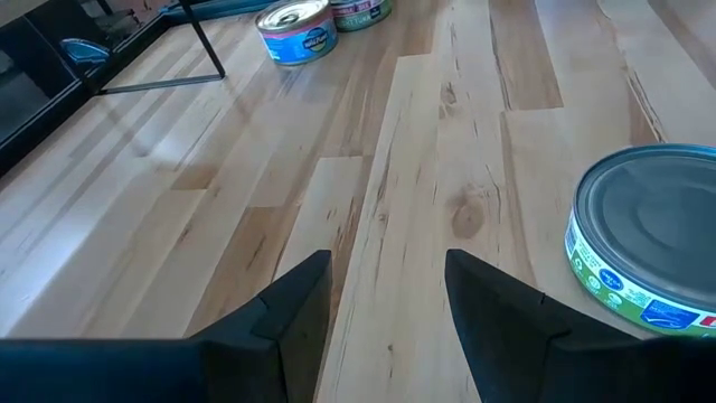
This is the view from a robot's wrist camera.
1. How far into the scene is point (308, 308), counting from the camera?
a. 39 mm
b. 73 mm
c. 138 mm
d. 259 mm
b
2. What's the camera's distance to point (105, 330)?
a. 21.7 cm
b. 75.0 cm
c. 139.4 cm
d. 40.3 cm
a
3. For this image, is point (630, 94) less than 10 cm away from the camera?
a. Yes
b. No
b
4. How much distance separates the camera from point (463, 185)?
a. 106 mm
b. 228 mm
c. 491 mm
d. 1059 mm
b
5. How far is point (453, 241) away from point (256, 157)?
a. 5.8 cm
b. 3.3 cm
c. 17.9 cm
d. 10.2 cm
c
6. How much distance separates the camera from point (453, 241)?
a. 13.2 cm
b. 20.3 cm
b
